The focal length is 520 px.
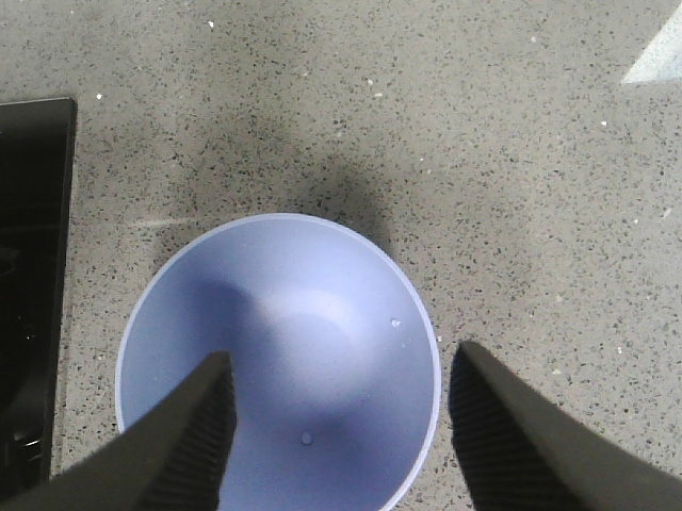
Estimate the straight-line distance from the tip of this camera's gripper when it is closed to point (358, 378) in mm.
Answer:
168

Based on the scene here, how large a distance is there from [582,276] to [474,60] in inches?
5.89

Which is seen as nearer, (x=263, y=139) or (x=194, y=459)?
(x=194, y=459)

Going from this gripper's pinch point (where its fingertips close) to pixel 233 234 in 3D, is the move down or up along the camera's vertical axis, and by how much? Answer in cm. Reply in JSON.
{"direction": "up", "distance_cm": 3.7}

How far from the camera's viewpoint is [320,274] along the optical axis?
284 millimetres

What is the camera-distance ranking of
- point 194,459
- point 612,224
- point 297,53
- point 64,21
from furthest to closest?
1. point 64,21
2. point 297,53
3. point 612,224
4. point 194,459

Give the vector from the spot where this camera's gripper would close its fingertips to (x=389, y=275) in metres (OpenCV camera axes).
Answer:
(0.020, -0.018, 0.123)

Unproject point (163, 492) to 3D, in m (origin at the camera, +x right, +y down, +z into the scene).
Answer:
(-0.025, 0.034, 0.073)

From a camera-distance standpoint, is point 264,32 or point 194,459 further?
point 264,32

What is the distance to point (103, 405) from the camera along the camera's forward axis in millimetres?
315

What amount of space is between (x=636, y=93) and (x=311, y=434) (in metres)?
0.275

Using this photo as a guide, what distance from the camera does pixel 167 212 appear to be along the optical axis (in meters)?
0.336

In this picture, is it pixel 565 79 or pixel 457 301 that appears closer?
pixel 457 301

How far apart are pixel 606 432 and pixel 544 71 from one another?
0.213m

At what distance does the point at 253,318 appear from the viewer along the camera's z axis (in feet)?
1.000

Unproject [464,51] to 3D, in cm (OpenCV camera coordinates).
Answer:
(7.6, -12.4, 33.6)

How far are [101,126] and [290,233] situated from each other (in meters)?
0.183

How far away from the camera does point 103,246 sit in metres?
0.336

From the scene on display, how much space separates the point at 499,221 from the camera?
309 millimetres

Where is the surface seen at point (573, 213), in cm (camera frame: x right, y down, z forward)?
(13.3, -1.8, 30.5)

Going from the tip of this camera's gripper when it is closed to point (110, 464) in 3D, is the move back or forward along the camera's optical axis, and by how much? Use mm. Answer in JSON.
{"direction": "back", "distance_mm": 45}

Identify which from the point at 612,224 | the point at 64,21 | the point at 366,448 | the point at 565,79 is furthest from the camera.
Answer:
the point at 64,21

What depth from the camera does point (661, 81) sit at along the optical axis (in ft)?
1.039

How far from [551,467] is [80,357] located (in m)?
0.319

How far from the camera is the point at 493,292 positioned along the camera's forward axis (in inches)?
11.85

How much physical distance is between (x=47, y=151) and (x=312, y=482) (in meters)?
0.272

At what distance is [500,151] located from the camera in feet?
1.044
